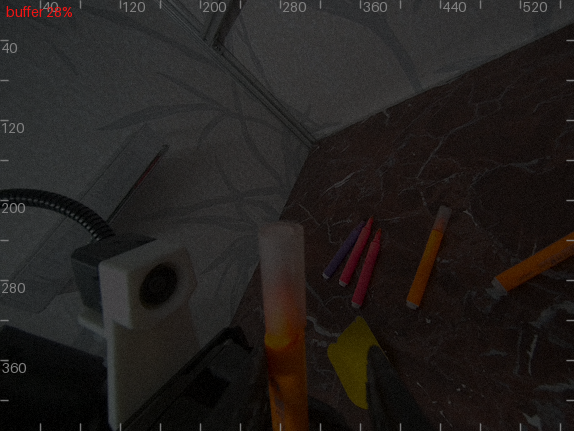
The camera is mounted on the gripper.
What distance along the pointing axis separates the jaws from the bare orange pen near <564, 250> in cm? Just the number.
11.8

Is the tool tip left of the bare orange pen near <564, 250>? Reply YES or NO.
YES

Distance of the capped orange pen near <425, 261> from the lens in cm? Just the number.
30.6

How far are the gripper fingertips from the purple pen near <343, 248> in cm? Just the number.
33.9

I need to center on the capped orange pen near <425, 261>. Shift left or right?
right

